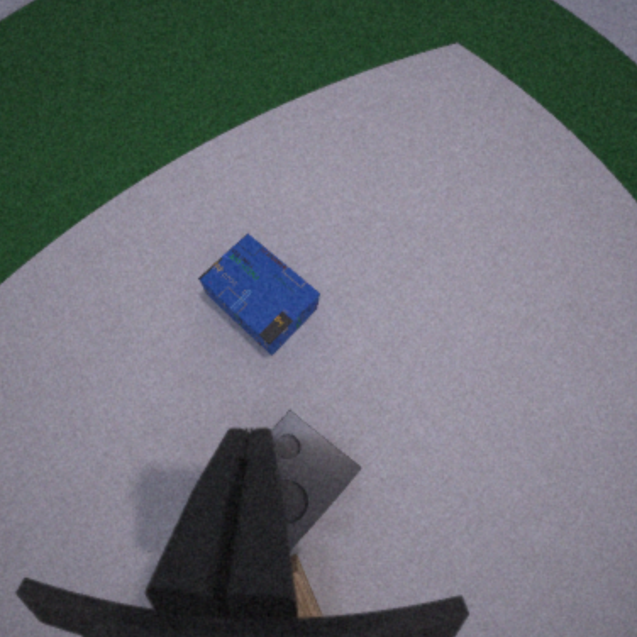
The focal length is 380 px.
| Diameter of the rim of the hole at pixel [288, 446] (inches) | 0.6 |
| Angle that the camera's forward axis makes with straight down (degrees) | 19 |
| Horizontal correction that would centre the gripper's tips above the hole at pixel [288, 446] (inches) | 0.5 |
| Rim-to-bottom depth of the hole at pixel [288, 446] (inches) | 0.4 |
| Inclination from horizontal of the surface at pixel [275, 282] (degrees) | 0 |
